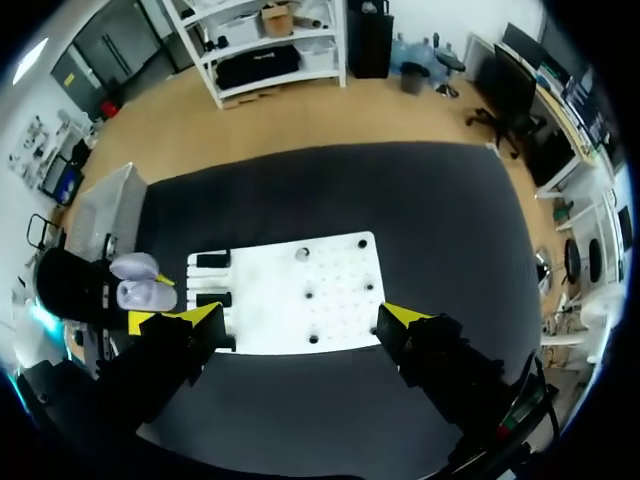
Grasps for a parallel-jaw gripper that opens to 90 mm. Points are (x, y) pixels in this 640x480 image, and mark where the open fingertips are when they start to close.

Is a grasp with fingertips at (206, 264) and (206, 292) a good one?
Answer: No

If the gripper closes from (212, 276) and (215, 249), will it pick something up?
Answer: Yes

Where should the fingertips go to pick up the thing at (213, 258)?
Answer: [[217, 249], [218, 276]]

